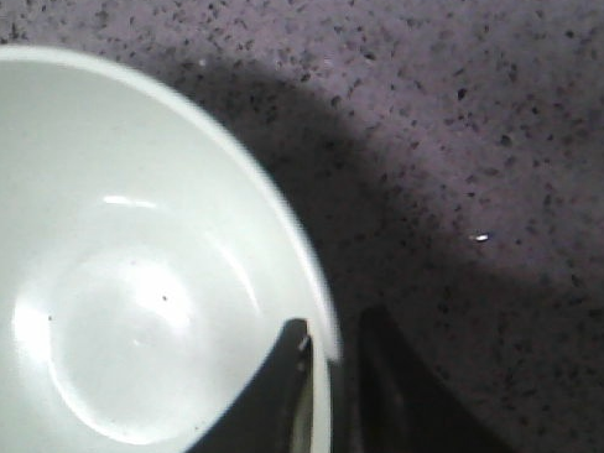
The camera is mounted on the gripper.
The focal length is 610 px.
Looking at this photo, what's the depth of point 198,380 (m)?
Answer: 0.16m
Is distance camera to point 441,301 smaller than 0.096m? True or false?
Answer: false
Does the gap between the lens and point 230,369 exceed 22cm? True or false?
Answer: false
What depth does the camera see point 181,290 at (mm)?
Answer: 158mm
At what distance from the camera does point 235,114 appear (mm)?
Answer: 167mm
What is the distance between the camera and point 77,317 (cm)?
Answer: 17cm
